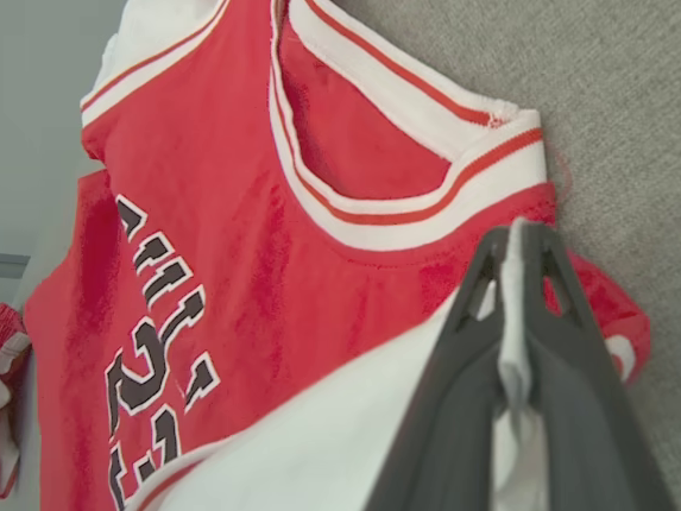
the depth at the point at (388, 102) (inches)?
7.4 inches.
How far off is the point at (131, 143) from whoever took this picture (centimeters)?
30.3 centimeters.
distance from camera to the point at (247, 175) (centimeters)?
24.6 centimeters.
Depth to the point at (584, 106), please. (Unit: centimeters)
13.7 centimeters.
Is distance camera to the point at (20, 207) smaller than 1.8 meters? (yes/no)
Yes.
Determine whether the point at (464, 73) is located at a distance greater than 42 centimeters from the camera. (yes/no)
No.
